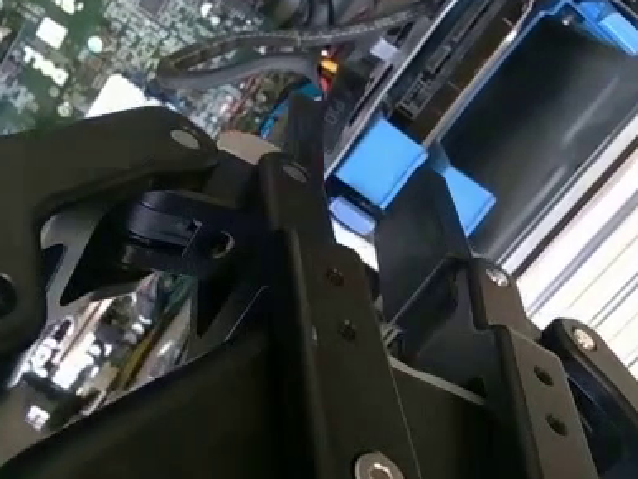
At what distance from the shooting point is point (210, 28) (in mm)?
342

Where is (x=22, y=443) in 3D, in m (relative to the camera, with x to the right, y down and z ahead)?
(-0.030, 0.021, 0.069)

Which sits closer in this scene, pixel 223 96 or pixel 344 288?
pixel 344 288

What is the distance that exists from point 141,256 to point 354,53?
0.188 meters

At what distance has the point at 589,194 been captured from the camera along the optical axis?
0.217 metres

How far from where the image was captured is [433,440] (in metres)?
0.086

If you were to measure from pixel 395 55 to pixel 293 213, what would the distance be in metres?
0.160

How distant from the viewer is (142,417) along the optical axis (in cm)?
7.0

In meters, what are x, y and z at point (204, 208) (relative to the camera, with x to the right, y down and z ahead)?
(-0.019, -0.005, 0.107)

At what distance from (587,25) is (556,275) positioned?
0.208 metres

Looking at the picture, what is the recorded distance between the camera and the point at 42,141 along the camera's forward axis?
92mm

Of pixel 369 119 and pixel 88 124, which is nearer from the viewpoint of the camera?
pixel 88 124

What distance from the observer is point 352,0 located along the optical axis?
0.343 metres

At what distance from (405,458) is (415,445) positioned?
1.2 cm

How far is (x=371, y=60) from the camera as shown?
0.266m

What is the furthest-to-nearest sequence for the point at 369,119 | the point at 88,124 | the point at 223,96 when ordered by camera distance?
the point at 223,96 → the point at 369,119 → the point at 88,124

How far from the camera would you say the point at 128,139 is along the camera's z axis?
0.333ft

